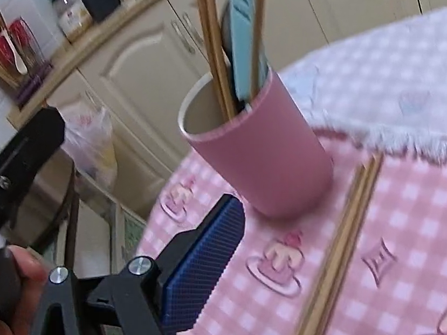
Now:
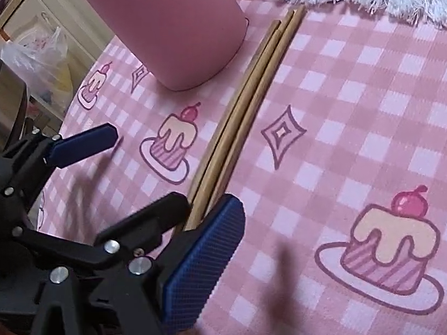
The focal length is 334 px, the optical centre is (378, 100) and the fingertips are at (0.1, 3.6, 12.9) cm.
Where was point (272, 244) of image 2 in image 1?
out of view
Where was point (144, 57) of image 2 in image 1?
[249, 195]
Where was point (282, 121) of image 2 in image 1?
[378, 250]
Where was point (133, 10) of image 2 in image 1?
[248, 168]
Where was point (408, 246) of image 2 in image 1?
out of view
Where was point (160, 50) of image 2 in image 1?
[265, 192]
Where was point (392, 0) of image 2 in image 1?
out of view
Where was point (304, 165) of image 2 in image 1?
[399, 283]
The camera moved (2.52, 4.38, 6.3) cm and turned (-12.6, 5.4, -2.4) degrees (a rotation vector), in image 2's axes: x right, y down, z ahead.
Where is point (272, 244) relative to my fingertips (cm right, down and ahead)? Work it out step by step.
Match in image 1: out of view, so can't triangulate
Estimated depth ≈ 13.4 cm
Right of the camera ≈ -4.7 cm
Down from the camera ≈ 6.5 cm
From the fingertips = (right, down, depth) − fingertips = (-4.7, 6.5, 13.4) − (0.1, 3.6, 12.9) = (-4.8, 2.9, 0.5) cm
Would the fingertips close on that exact spot? no
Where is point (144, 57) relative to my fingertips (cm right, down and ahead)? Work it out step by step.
Match in image 1: (249, 195)
Lens distortion: too large to triangulate
Estimated depth ≈ 17.0 cm
Right of the camera ≈ -14.6 cm
Down from the camera ≈ -2.7 cm
From the fingertips = (right, down, depth) − fingertips = (-14.6, -2.7, 17.0) − (0.1, 3.6, 12.9) = (-14.7, -6.3, 4.1) cm
Would the fingertips close on that exact spot? no
